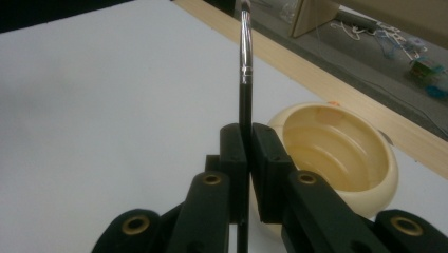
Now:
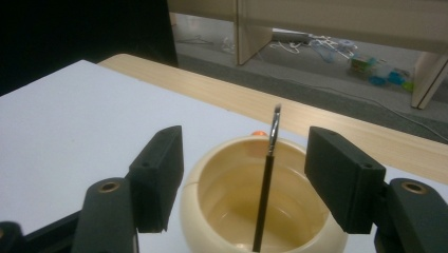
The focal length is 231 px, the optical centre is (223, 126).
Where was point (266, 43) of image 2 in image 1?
[328, 21]
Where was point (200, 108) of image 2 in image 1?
[263, 69]
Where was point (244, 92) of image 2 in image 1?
[306, 65]
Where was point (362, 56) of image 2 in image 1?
[429, 61]
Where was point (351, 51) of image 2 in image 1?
[418, 52]
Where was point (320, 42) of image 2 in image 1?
[387, 34]
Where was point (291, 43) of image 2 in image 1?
[354, 27]
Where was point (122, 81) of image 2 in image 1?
[194, 25]
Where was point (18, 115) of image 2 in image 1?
[104, 33]
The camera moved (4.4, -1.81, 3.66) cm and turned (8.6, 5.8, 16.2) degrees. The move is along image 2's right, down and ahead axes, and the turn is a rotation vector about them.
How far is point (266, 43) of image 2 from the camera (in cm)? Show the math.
In image 1: (328, 21)
Lens distortion: small
Without the rotation = (328, 21) rotated by (-8.6, -5.8, -16.2) degrees = (271, 43)
Shift in x = 271 − 266 = 5 px, too small to triangulate
Estimated depth ≈ 219.9 cm
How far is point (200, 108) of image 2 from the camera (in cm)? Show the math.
In image 1: (263, 69)
Lens distortion: small
Without the rotation = (263, 69) rotated by (-8.6, -5.8, -16.2) degrees = (227, 99)
Shift in x = 227 − 200 = 27 px
Pixels from centre = 227 − 223 = 4 px
Depth = (focal length × move right − pixels from centre × move ahead) / shift = (231 × 4.4 − 4 × 3.66) / 27 = (1016.4 − 14.64) / 27 = 1001.76 / 27 = 37.1 cm
